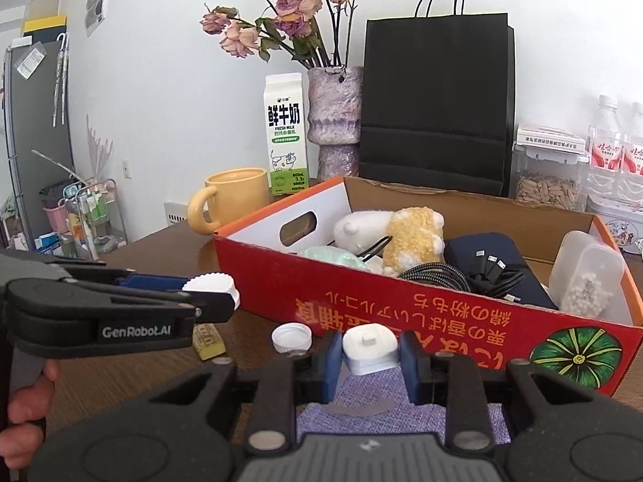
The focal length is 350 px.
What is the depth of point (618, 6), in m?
0.36
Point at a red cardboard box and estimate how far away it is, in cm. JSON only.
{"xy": [441, 315], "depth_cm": 20.5}
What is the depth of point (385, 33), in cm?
50.2
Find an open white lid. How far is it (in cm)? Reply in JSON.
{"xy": [292, 335], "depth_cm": 25.3}
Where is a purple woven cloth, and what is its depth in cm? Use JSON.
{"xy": [398, 413], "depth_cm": 19.4}
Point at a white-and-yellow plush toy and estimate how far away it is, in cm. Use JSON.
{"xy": [393, 232], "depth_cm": 33.8}
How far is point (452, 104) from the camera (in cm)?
49.3
